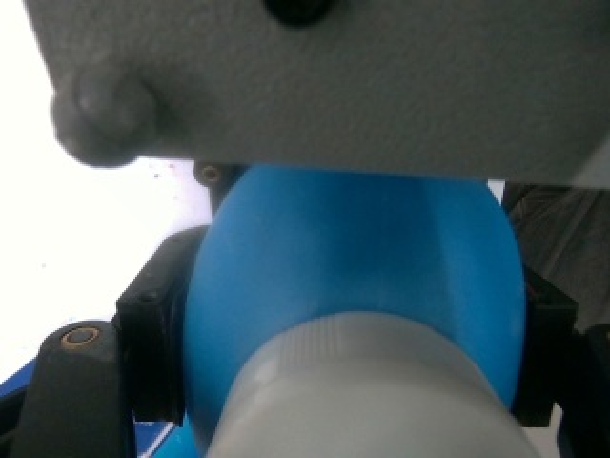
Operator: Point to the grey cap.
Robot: (x=374, y=392)
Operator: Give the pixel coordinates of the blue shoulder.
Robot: (x=355, y=266)
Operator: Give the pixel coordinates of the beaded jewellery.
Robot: I can't tell, because I don't see any beaded jewellery.
